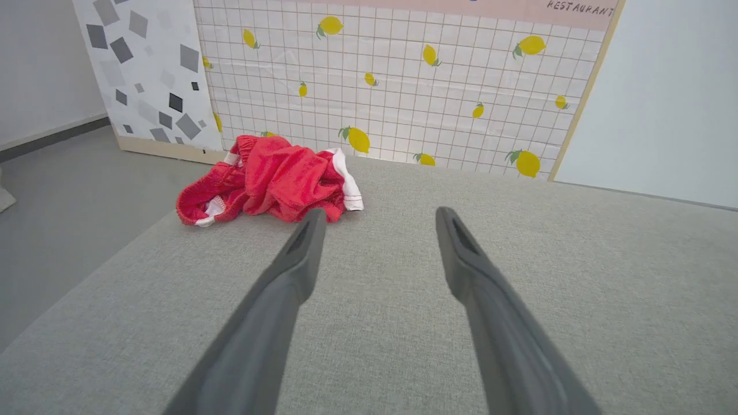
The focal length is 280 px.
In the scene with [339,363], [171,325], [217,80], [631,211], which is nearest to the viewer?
[339,363]

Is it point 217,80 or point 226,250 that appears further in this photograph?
point 217,80

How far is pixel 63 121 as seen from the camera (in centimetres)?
132.8

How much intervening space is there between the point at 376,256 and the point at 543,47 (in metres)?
0.84

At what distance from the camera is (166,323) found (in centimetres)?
22.3

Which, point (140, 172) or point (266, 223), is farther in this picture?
point (140, 172)

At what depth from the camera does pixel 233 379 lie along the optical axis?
0.172ft

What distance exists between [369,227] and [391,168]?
6.78 inches

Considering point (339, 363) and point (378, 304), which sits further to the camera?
point (378, 304)

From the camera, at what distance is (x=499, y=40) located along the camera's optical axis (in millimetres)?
785

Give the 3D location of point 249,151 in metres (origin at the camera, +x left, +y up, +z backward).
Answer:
(0.140, 0.054, -0.332)

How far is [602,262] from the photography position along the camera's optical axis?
29.0cm

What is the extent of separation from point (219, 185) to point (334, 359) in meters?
0.23

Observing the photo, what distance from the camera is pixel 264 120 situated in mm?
1053

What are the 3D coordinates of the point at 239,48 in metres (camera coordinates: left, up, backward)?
(0.429, 0.497, -0.928)

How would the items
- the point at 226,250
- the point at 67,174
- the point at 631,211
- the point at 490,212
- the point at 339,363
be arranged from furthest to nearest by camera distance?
the point at 67,174 → the point at 631,211 → the point at 490,212 → the point at 226,250 → the point at 339,363

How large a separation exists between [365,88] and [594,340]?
871 mm

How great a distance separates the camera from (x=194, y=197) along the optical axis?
0.32m

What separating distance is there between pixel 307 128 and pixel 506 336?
41.26 inches

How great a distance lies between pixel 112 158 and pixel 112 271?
136.2 cm

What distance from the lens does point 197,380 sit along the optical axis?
0.05 metres

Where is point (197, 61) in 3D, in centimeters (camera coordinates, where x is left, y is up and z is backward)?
(60.0, 47.7, -97.4)

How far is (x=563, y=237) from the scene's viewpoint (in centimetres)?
32.3
